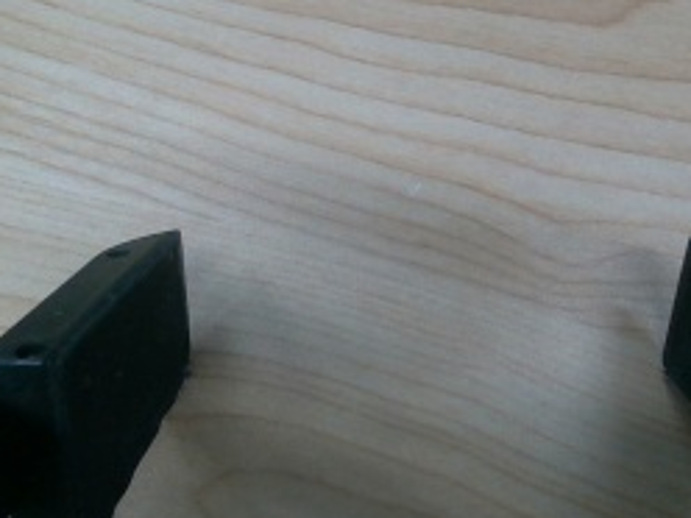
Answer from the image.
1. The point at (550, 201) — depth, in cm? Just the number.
11.4
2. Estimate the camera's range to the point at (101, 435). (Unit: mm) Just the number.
69
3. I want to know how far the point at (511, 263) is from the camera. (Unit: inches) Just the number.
4.3
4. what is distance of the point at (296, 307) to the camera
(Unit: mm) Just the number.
107
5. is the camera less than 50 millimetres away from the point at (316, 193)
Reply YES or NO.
NO
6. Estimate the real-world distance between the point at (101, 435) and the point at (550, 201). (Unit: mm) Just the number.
86
